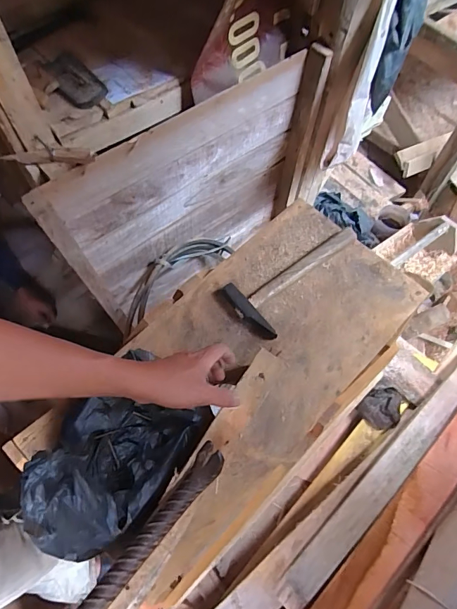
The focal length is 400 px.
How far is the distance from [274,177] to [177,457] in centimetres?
80.4

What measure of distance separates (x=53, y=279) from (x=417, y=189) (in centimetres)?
167.0

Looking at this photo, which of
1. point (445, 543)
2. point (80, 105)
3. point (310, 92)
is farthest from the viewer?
point (445, 543)

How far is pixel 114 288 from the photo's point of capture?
0.992 metres

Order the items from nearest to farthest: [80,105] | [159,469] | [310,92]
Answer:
[159,469]
[80,105]
[310,92]

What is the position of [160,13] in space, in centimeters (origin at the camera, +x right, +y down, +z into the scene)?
(-15.3, -64.0, 88.7)

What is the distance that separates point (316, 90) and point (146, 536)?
2.710ft

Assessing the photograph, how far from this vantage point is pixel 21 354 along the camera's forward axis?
354mm

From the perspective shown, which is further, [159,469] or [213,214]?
[213,214]

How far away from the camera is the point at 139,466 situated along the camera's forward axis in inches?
20.28

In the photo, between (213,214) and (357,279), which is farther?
(213,214)

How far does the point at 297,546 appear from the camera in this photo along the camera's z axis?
0.971 meters

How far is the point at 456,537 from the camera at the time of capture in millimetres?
928

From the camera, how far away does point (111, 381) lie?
39.6 cm

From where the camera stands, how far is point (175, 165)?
794 mm

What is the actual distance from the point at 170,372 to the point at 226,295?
26.5cm

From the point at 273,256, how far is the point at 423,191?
61.87 inches

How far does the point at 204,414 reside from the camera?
542 millimetres

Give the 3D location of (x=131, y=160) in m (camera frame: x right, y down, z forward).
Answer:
(-0.175, -0.256, 0.710)

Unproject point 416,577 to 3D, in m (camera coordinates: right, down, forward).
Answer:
(0.410, 0.601, 0.902)

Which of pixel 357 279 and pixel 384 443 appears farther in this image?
pixel 384 443

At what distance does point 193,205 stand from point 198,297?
34.5 cm

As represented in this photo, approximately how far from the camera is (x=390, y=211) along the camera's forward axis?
1.797m
